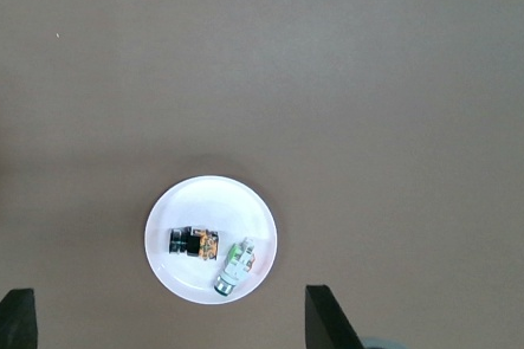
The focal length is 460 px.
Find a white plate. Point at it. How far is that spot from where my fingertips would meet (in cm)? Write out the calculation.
Where the fingertips would meet: pixel (169, 295), depth: about 16.4 cm
White plate: pixel (219, 204), depth: about 64.8 cm
Ahead = object depth - fingertip depth = 64.8 - 16.4 = 48.4 cm
Right of the fingertips: about 3.8 cm
Down from the fingertips: about 4.7 cm
Total distance = sqrt(ahead^2 + right^2 + down^2) = sqrt(48.4^2 + 3.8^2 + 4.7^2) = 48.8 cm
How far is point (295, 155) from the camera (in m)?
0.64
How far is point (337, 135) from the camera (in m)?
0.64
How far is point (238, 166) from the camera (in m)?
0.65
